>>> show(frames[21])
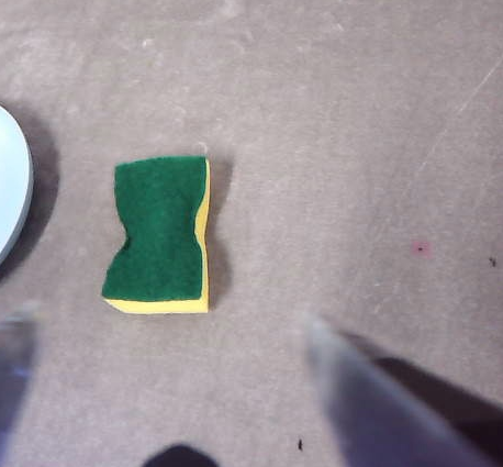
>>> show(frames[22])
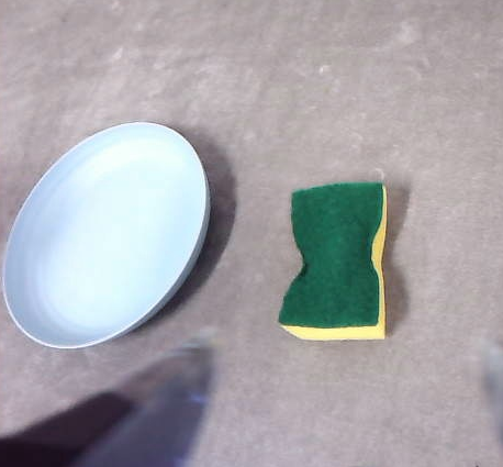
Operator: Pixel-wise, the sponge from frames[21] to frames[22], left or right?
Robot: right
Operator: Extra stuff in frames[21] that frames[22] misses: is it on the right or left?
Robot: right
